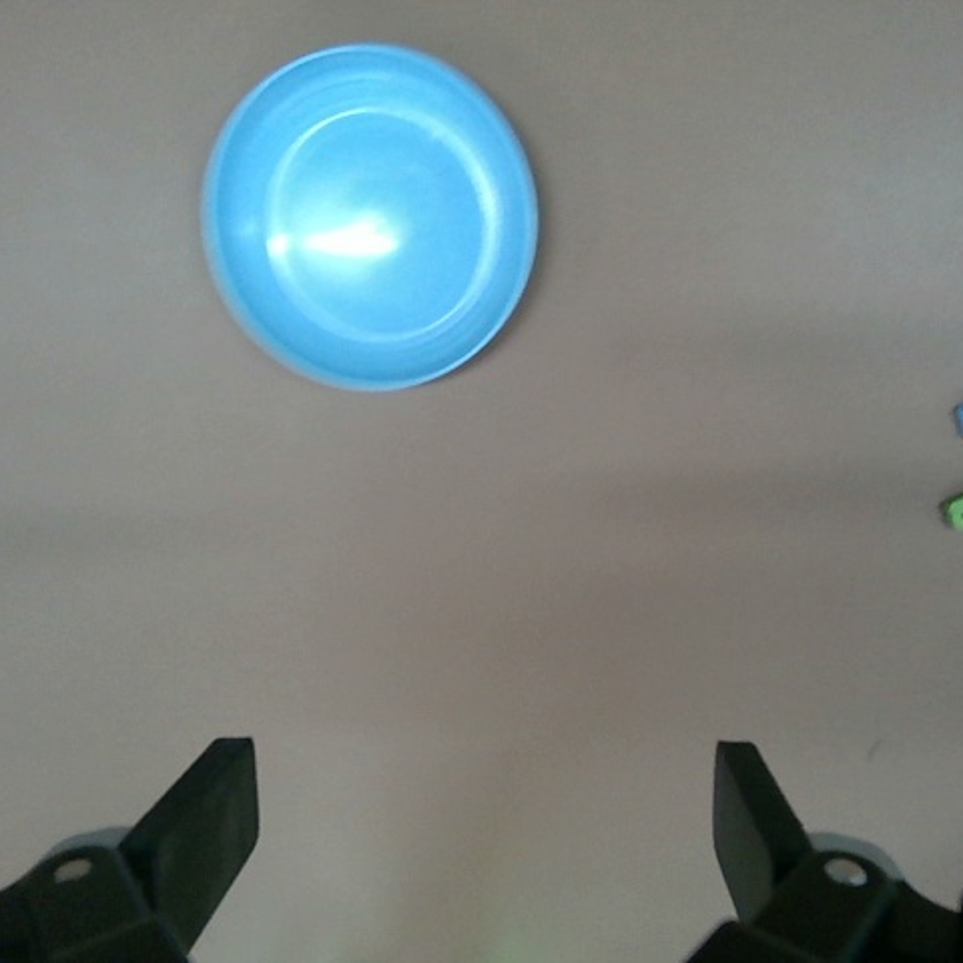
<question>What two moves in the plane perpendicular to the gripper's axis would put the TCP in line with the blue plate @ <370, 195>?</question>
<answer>0.093 metres left / 0.218 metres up</answer>
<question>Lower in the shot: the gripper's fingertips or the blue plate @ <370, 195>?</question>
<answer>the gripper's fingertips</answer>
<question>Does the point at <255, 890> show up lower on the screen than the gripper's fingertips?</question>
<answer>yes</answer>
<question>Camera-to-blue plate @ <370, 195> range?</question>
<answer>approx. 0.485 metres</answer>
